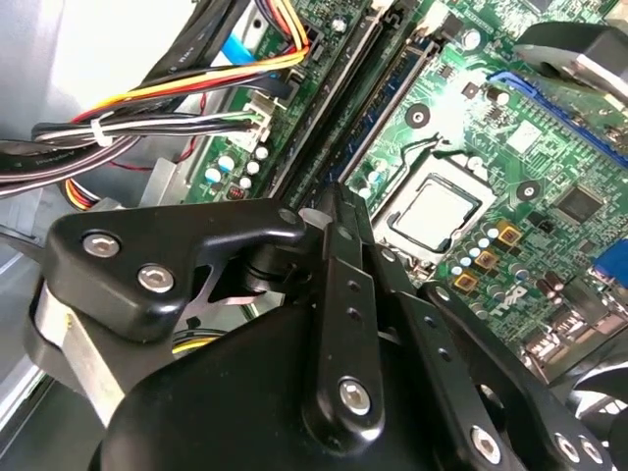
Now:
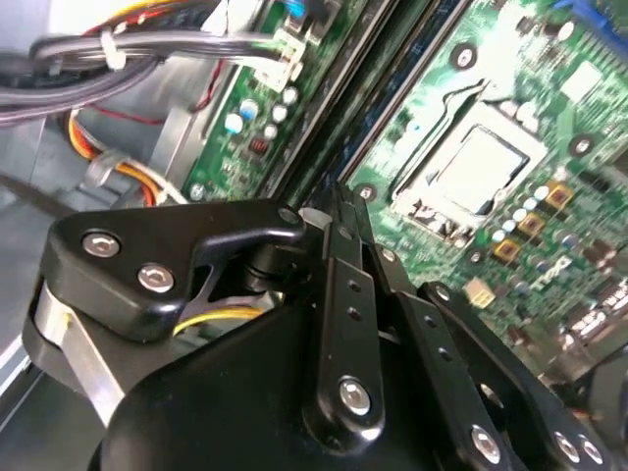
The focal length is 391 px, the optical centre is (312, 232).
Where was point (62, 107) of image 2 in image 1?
[58, 178]
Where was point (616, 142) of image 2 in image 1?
[559, 188]
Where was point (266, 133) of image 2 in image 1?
[242, 184]
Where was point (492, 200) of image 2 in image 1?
[449, 238]
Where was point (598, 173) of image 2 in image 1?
[545, 214]
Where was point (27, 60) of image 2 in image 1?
[29, 143]
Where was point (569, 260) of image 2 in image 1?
[525, 290]
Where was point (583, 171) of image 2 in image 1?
[531, 212]
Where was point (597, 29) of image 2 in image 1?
[531, 97]
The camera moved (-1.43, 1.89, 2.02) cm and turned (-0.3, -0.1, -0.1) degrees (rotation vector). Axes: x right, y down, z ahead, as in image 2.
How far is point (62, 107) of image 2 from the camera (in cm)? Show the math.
Match in image 1: (58, 178)
Lens distortion: small
Without the rotation = (58, 178) rotated by (0.3, 0.1, 0.1) degrees = (59, 176)
Disparity in y = 176 - 107 = 69 px
Pixels from centre = 176 - 232 = -56 px
Depth = (focal length × move down - pixels from centre × move ahead) / disparity = (391 × 1.89 - (-56) × 2.02) / 69 = (738.99 - (-113.12)) / 69 = 852.11 / 69 = 12.3 cm
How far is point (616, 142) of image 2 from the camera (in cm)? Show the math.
Match in image 1: (559, 188)
Lens distortion: small
Without the rotation = (559, 188) rotated by (0.3, 0.1, 0.1) degrees = (560, 186)
Disparity in x = 560 - 616 = -56 px
Pixels from centre = 560 - 312 = 248 px
Depth = (focal length × move right - pixels from centre × move ahead) / disparity = (391 × (-1.43) - 248 × 2.02) / (-56) = (-559.13 - 500.96) / (-56) = -1060.09 / (-56) = 18.9 cm
